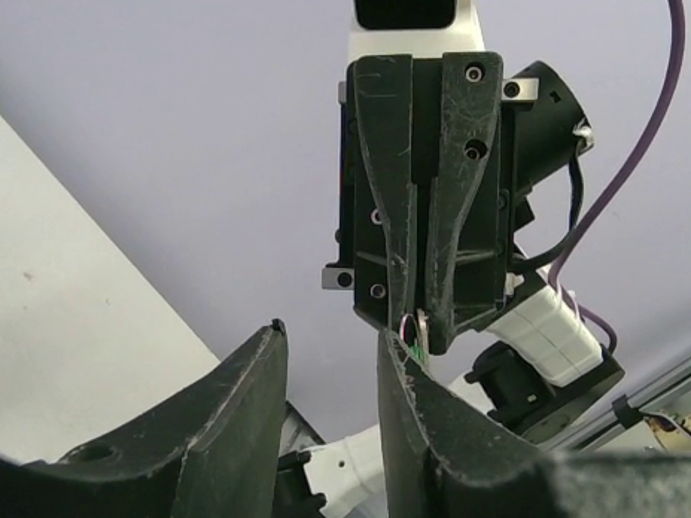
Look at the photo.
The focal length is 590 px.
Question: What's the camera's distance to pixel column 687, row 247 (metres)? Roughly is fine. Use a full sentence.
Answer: From the lens, pixel column 687, row 247 is about 0.74 m away.

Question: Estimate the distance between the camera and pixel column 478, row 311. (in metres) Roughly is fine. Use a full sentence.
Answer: The camera's distance to pixel column 478, row 311 comes out to 0.22 m.

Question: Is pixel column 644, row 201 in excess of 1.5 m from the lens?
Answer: Nope

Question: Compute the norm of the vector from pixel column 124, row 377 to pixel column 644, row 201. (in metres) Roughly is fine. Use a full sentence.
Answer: The 3D distance between pixel column 124, row 377 and pixel column 644, row 201 comes to 0.68 m.

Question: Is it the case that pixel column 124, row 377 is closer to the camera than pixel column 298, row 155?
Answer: Yep

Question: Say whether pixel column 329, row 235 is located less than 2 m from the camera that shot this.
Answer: Yep

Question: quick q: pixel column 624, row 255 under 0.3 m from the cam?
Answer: Nope

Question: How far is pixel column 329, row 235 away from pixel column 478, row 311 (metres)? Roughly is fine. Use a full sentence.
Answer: The Euclidean distance from pixel column 329, row 235 to pixel column 478, row 311 measures 0.62 m.

